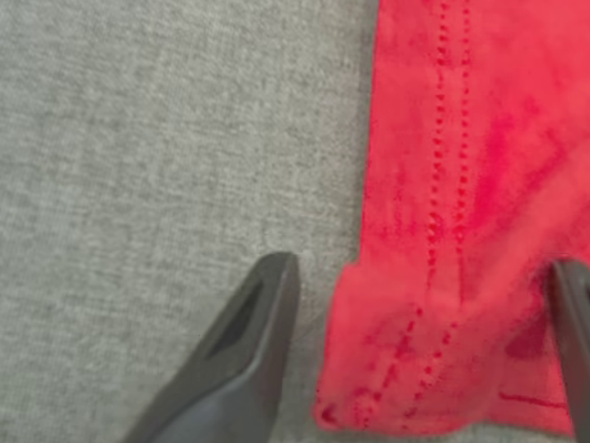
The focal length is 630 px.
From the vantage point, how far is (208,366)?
0.271 feet

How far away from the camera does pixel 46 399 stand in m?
0.093

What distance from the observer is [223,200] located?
106mm

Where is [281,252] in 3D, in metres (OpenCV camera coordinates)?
(-0.002, 0.005, 0.100)

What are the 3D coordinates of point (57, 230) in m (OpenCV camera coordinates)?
(-0.035, 0.001, 0.101)

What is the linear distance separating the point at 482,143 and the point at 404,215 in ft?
0.071

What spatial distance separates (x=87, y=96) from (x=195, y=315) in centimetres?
4.0

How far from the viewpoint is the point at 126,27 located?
0.378 ft

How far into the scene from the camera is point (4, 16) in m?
0.113

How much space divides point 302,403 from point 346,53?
0.066 metres

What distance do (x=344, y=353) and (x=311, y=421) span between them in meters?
0.014

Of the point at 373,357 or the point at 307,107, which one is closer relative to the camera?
the point at 373,357

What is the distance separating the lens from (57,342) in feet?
0.314

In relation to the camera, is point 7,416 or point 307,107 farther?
point 307,107

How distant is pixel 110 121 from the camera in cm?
10.9

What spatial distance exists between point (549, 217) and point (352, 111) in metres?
0.041

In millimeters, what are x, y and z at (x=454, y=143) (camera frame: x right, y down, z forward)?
(28, -14, 108)

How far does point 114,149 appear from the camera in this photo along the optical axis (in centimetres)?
10.7

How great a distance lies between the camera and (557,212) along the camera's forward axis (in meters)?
0.106

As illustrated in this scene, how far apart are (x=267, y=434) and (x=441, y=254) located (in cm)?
4.0
